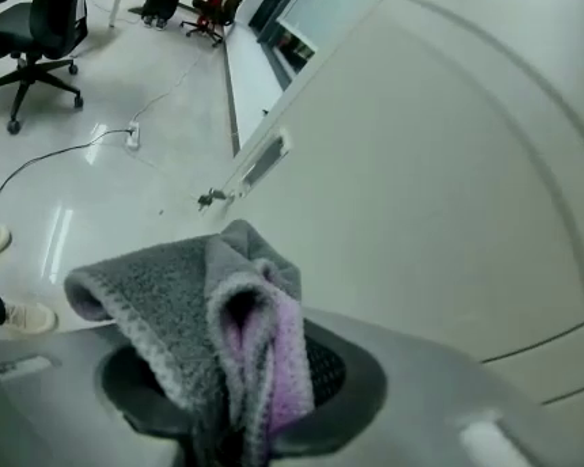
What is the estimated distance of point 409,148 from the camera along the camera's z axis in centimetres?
11.2

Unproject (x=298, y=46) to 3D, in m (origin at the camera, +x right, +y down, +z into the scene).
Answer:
(0.159, -1.897, 1.605)

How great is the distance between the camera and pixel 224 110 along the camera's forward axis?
4.493 ft

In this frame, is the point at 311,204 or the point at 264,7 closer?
the point at 311,204

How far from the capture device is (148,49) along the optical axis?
104.0 cm

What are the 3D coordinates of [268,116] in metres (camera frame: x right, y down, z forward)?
(-0.027, -0.153, 0.238)

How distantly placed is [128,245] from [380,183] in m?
0.894

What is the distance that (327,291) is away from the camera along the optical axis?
0.486ft

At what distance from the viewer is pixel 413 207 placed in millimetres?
111

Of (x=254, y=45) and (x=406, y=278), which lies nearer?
(x=406, y=278)

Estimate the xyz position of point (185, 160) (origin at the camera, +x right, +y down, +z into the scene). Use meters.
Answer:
(-0.582, -0.394, 0.972)

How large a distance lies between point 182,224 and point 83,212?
44.2 cm

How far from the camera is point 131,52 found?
2.974ft

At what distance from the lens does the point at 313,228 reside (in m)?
0.167

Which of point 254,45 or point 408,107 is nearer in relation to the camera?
point 408,107

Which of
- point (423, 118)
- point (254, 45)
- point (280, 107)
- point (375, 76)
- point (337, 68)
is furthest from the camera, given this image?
point (254, 45)

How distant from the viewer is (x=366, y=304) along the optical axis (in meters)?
0.126

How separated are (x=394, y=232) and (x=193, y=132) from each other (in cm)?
133.2

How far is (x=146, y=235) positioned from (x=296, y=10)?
92.81 inches

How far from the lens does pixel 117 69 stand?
2.611 feet

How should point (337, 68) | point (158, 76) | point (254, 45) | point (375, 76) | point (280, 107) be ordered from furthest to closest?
point (254, 45) → point (158, 76) → point (280, 107) → point (337, 68) → point (375, 76)

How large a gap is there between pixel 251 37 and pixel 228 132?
1.702 meters

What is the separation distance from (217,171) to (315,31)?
135.7 cm
